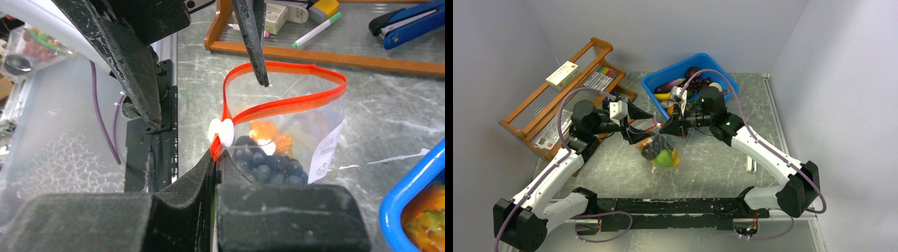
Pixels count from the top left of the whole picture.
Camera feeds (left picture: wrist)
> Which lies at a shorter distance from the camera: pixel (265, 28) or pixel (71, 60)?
pixel (265, 28)
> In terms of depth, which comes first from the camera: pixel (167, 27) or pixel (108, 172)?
pixel (167, 27)
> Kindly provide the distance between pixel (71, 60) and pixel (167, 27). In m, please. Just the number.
0.713
